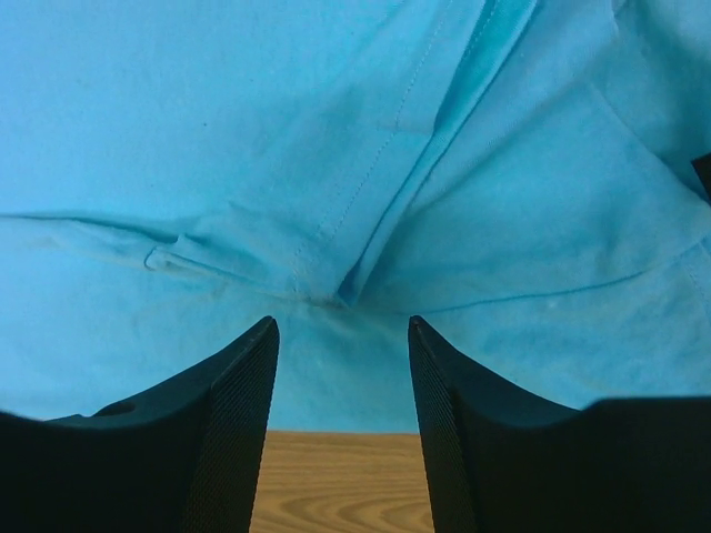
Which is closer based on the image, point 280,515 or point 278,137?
point 278,137

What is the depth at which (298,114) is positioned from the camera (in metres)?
0.158

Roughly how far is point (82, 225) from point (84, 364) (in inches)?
2.82

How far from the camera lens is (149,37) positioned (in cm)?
15.9

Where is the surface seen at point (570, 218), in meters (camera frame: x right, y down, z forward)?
(0.075, -0.018, 0.153)

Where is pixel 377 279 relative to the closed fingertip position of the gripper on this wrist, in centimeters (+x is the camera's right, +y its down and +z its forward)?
(1.3, -1.6, 2.3)

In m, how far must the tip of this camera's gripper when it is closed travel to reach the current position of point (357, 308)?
0.029

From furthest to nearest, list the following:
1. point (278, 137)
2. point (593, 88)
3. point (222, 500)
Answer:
point (278, 137), point (593, 88), point (222, 500)

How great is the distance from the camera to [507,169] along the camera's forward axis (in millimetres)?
152

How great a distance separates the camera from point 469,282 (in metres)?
0.166

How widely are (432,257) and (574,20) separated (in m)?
0.087

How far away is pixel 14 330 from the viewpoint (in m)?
0.214

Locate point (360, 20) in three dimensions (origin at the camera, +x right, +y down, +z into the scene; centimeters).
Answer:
(0.1, -8.4, 14.6)

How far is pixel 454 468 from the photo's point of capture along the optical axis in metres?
0.078

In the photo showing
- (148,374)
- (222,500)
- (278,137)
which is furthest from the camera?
(148,374)

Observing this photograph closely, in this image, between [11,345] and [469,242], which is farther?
[11,345]

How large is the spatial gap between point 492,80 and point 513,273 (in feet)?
0.224

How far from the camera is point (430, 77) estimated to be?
0.483ft

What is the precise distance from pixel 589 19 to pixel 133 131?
0.165m

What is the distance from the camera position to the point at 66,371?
0.215 metres

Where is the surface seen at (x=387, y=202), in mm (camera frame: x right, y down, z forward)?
(11, -25, 162)

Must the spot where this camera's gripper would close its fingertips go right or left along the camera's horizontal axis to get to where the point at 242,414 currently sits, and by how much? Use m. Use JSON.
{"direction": "left", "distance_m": 0.021}

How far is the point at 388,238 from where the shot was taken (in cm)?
16.6

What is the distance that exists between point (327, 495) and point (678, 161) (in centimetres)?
20.2

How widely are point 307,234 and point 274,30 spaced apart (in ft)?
0.241

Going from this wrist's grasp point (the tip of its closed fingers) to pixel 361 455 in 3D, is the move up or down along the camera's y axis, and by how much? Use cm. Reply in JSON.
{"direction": "down", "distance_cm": 6.7}

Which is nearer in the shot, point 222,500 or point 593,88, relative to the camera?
point 222,500
